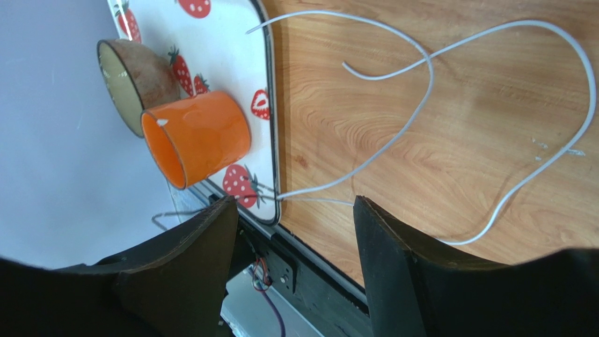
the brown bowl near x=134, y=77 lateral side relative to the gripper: left
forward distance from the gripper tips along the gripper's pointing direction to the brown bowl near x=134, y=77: 22 cm
